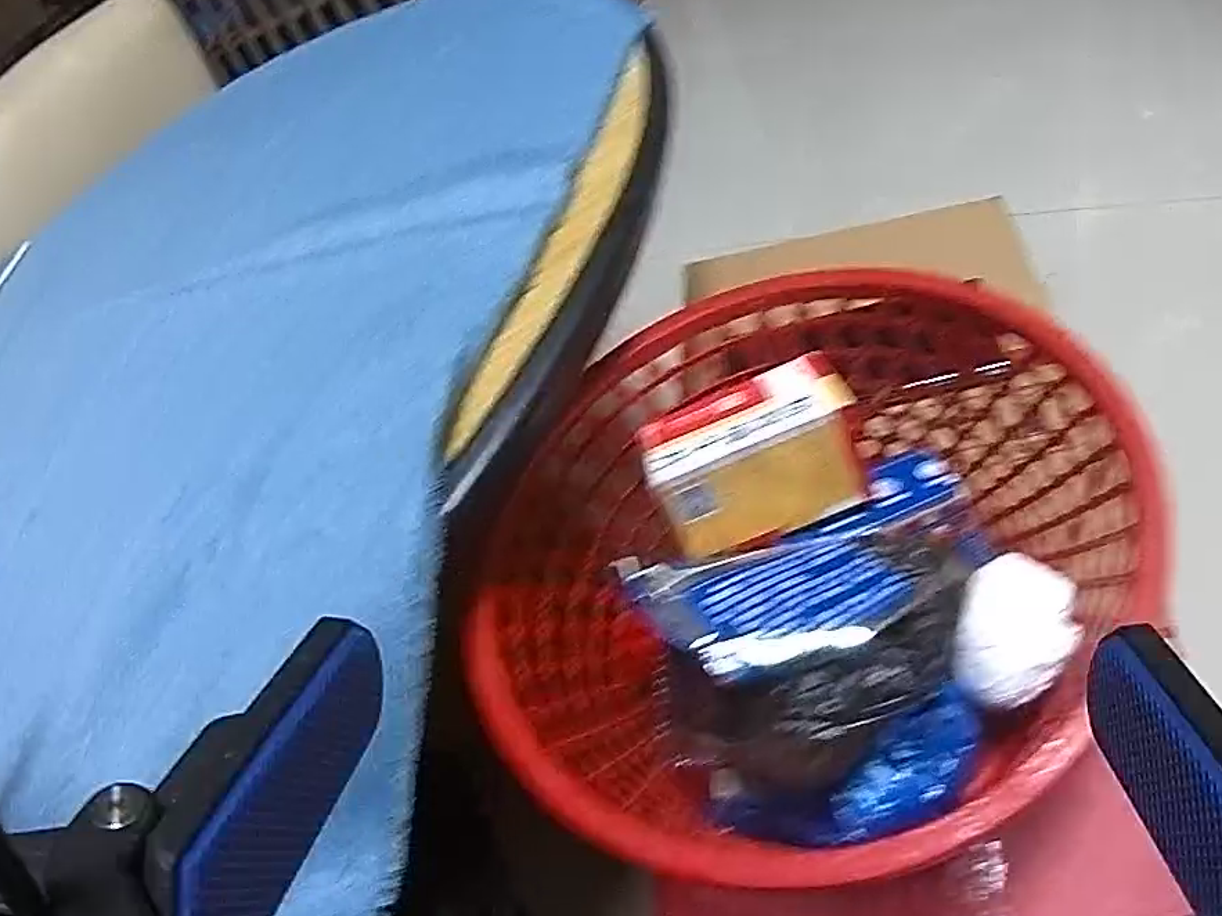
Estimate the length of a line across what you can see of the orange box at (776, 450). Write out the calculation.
True size ~ 8.0 cm
Edges: (655, 497), (846, 423)
Size in the image = sqrt((846 - 655)**2 + (497 - 423)**2) = 205 px
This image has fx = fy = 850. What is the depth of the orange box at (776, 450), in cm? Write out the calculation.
Distance = focal length * true size / size in the image = 850 * 8.0 / 205 = 33.2 cm
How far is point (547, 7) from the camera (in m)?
0.582
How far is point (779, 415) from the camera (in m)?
0.337
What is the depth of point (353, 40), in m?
0.716
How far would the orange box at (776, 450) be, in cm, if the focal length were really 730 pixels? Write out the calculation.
Distance = focal length * true size / size in the image = 730 * 8.0 / 205 = 28.5 cm
